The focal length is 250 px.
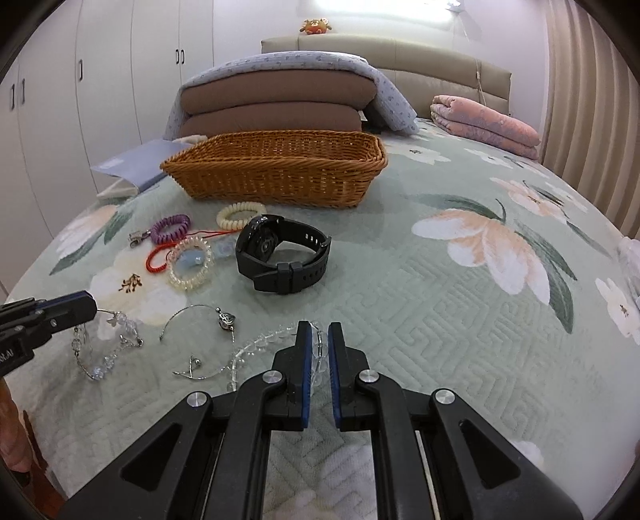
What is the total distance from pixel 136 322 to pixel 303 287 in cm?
13.8

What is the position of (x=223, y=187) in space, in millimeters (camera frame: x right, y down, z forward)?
(-117, -98, 276)

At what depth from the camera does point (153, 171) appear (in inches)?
15.72

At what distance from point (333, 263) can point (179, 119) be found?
2.749ft

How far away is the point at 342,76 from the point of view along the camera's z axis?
0.56m

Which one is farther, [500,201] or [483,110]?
[483,110]

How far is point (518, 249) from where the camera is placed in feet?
0.73

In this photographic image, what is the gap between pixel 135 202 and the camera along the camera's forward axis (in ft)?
1.07

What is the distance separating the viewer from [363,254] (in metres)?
0.21

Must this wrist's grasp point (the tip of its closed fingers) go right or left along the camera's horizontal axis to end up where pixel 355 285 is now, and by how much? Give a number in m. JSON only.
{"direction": "right", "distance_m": 0.026}

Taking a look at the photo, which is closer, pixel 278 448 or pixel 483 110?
pixel 278 448

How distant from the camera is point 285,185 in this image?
259 mm

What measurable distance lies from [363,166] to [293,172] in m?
0.07

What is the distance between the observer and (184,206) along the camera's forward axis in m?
0.30

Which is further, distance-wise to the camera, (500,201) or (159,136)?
(159,136)

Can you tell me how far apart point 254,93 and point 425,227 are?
2.170ft

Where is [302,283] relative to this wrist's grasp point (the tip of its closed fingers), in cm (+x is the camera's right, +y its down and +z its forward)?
(-1.3, -2.4, 4.5)

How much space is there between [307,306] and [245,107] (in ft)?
2.37

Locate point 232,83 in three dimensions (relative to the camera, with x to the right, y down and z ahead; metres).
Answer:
(-0.265, -0.561, 0.563)

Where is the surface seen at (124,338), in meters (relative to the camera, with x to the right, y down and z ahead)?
(-0.149, 0.055, 0.138)

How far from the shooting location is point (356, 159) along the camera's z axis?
36.7 cm

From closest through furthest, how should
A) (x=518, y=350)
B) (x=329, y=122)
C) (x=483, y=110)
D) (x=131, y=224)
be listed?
1. (x=518, y=350)
2. (x=131, y=224)
3. (x=329, y=122)
4. (x=483, y=110)

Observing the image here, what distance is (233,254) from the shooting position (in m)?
0.21

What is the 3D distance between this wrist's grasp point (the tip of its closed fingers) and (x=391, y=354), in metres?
0.05

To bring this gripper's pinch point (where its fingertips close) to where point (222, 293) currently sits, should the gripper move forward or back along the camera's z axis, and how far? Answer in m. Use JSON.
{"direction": "forward", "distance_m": 0.049}

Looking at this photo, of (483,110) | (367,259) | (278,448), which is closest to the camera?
(278,448)

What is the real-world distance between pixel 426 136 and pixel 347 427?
3.213 feet
